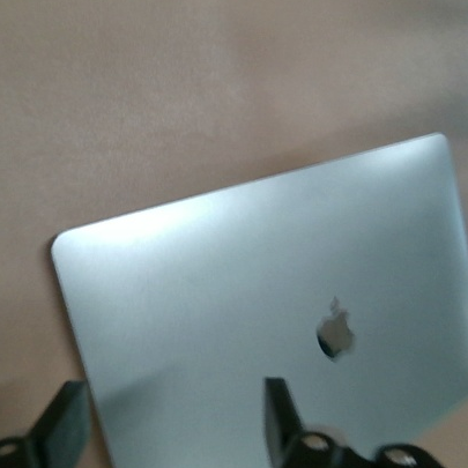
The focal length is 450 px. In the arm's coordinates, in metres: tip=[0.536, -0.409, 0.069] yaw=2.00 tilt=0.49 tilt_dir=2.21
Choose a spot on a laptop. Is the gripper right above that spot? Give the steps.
Laptop: pixel (322, 276)
Where the gripper would land: (120, 354)
Offset right in the picture ≈ 0.134 m
Offset up in the picture ≈ 0.031 m
Picture right, in the arm's axes = (cos(yaw), sin(yaw)) = (cos(2.00), sin(2.00)) = (-0.416, 0.909)
Picture up, in the arm's axes = (-sin(yaw), cos(yaw)) = (-0.909, -0.416)
Move = offset right × picture right + offset up × picture up = 0.134 × (-0.416, 0.909) + 0.031 × (-0.909, -0.416) = (-0.084, 0.109) m
Goal = tip + move = (0.536, -0.409) + (-0.084, 0.109) = (0.452, -0.300) m
Distance to move = √((-0.084)² + 0.109²) = 0.138 m
Lined up (within 0.02 m)? 0.138 ≥ 0.02, so no
